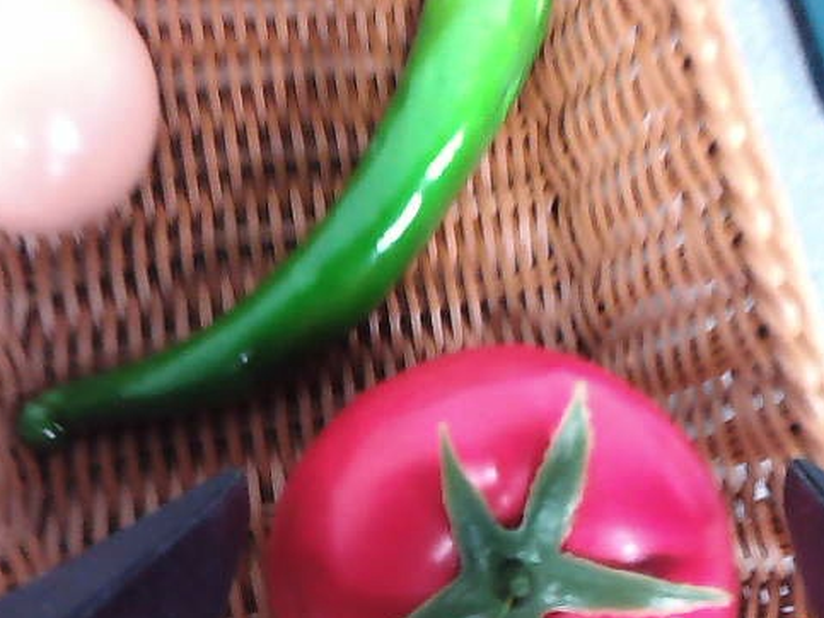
Which side of the image would the green chili pepper at (355, 215) move toward on its way to the basket at (678, 215), the left or the right? right
If the fingertips moved straight toward the pale pink fruit at (52, 101) and could travel 0.3 m, would they reach it? Yep.
Can you tell me if the green chili pepper at (355, 215) is right or left of the glossy red tomato at (504, 545) in this shot? left
Judging by the image, which way, down or up, should the basket at (678, 215) go to reach the pale pink fruit at (52, 101)? up
Relative to the green chili pepper at (355, 215), is the glossy red tomato at (504, 545) farther from or closer to the camera? closer
Depth from the camera, the basket at (678, 215) as reference: is the glossy red tomato at (504, 545) closer or farther? closer
Which way in the image should the gripper move, vertically, to close in on the green chili pepper at (355, 215)? Reply with up or down. up
